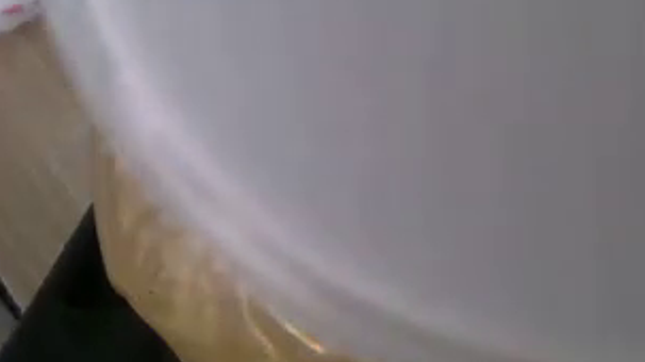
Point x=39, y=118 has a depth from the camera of 42.5 cm.
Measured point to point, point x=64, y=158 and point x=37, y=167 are 1.6 cm apart.
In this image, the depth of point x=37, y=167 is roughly 41.3 cm.
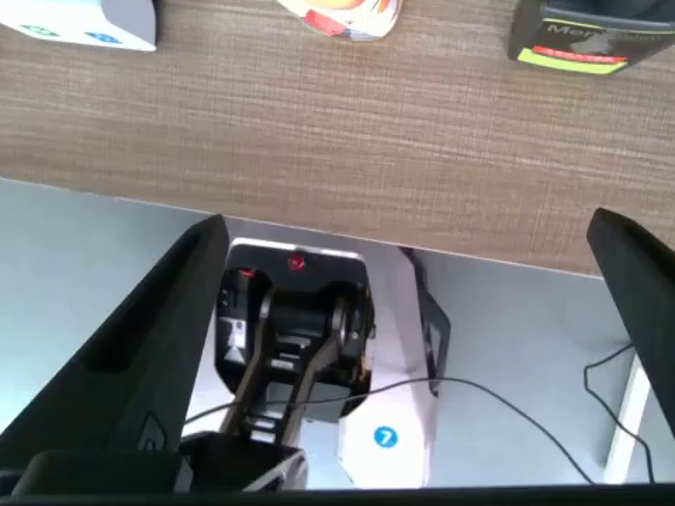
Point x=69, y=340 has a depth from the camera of 132.4 cm.
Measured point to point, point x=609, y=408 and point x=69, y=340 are 140.8 cm apart.
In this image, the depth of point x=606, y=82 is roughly 24.0 cm.
